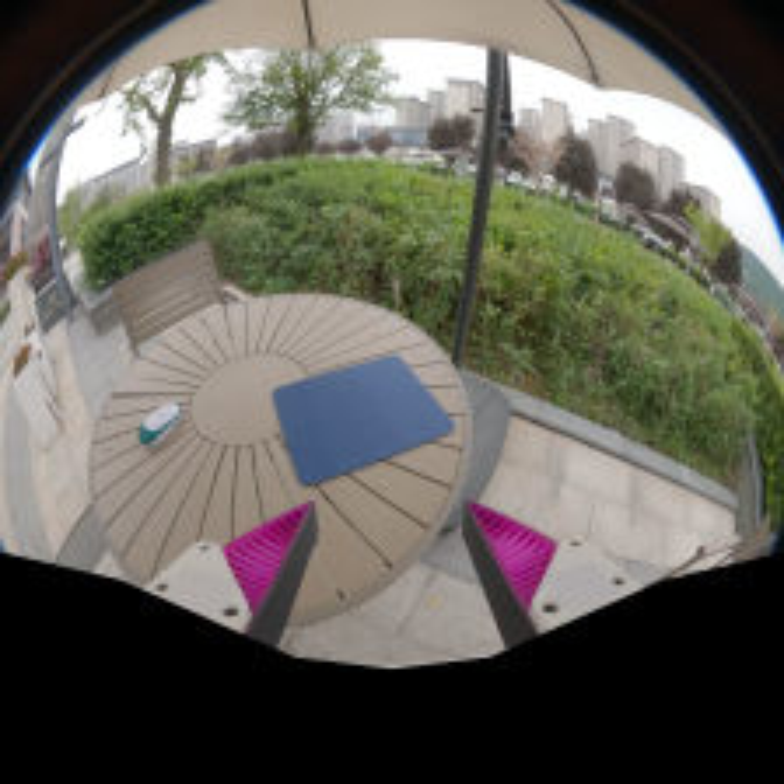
Width-wise, the dark blue rectangular mat near (362, 418) comes in at 10in.
The round slatted wooden table near (246, 491) has a depth from the camera of 15in.
